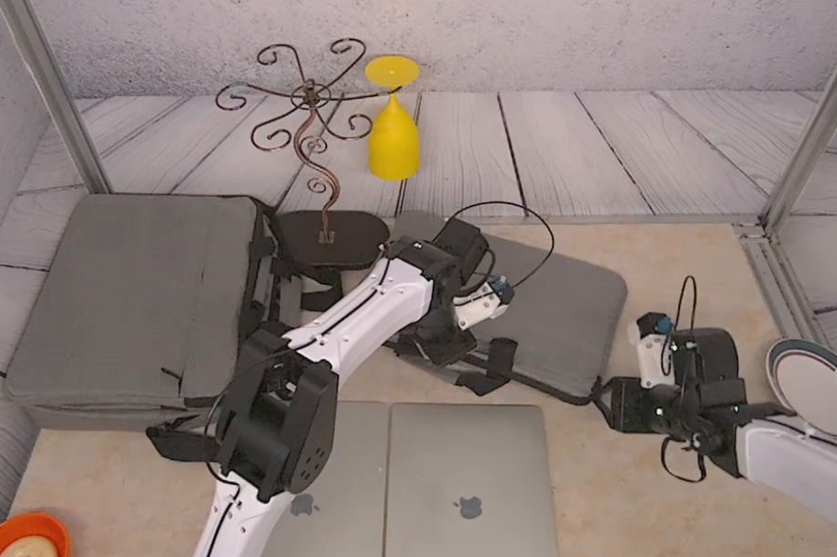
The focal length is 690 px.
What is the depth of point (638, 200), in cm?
124.8
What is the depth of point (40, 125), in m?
1.039
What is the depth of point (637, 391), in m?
0.833
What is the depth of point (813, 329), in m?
1.140
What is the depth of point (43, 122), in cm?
104.9
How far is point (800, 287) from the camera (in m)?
1.197
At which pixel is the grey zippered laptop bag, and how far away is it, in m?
(145, 308), 1.014 m
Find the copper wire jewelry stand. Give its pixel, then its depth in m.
(324, 237), 1.188 m
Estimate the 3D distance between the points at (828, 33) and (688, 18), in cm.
21.1
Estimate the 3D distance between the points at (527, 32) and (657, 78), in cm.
22.1
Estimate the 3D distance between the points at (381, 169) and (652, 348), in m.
0.471
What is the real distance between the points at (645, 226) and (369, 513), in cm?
70.8
